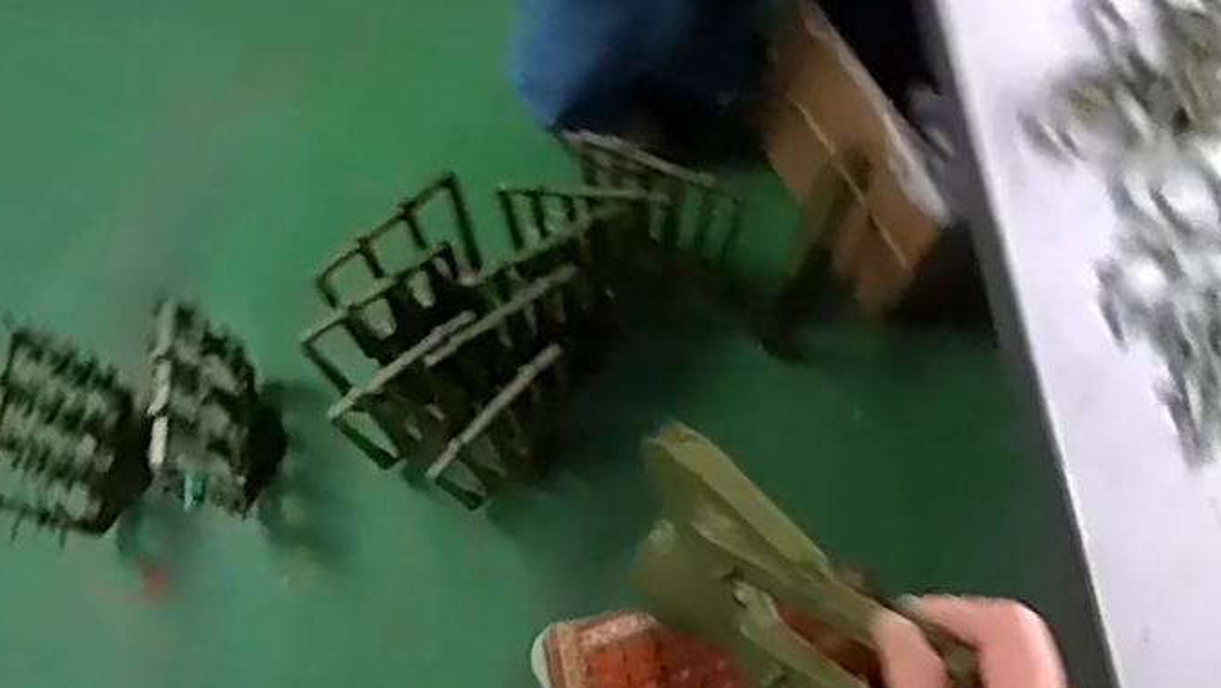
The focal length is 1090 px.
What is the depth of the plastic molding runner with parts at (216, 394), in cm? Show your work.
Edges: (191, 303), (187, 506)
Actual span ≈ 25.9 cm
Apparent span = sqrt((191 - 187)^2 + (506 - 303)^2) = 203 px
Distance = focal length * actual span / apparent span = 1090 * 25.9 / 203 = 139.1 cm
